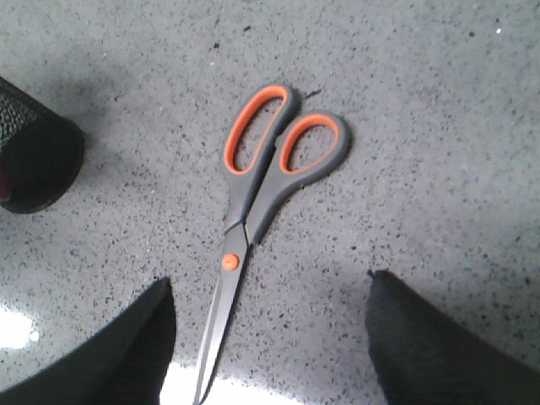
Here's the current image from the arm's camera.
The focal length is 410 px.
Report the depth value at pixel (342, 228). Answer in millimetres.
239 mm

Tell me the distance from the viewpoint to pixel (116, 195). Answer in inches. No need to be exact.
12 in

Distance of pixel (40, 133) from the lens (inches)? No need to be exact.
11 in

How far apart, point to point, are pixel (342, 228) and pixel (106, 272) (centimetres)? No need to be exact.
16 cm

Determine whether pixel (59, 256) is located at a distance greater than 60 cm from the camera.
no

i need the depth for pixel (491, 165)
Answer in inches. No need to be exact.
9 in

